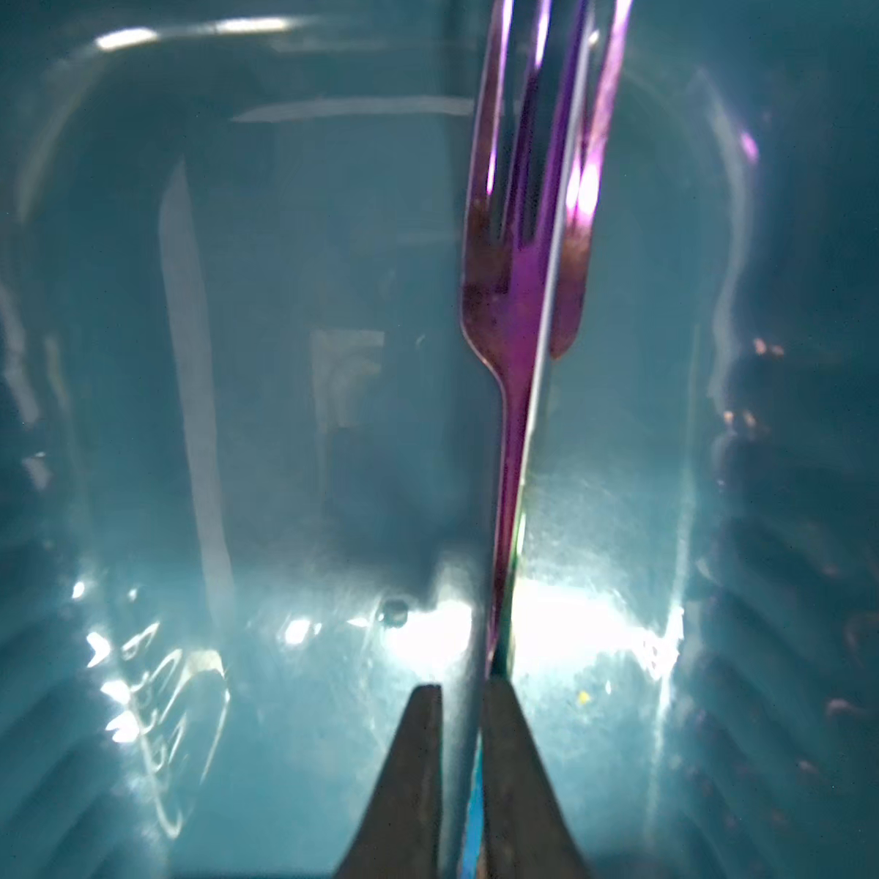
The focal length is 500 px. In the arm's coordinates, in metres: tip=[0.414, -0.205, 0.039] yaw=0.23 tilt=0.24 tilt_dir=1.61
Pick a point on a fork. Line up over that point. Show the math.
Fork: at (518, 290)
Going straight down, the gripper lands at: (444, 648)
Error right in the image ≈ 0.013 m
Error up in the image ≈ 0.074 m
Image right, in the arm's axes = (cos(yaw), sin(yaw)) = (cos(0.23), sin(0.23)) = (0.974, 0.228)
Image up, in the arm's axes = (-sin(yaw), cos(yaw)) = (-0.228, 0.974)
Move = error right * image right + error up * image up = 0.013 * (0.974, 0.228) + 0.074 * (-0.228, 0.974) = (-0.004, 0.075) m
Target = tip + move = (0.414, -0.205) + (-0.004, 0.075) = (0.410, -0.130) m
Distance to move = sqrt((-0.004)^2 + 0.075^2) = 0.075 m
Already lined up (within 0.02 m)? 0.075 >= 0.02, so no
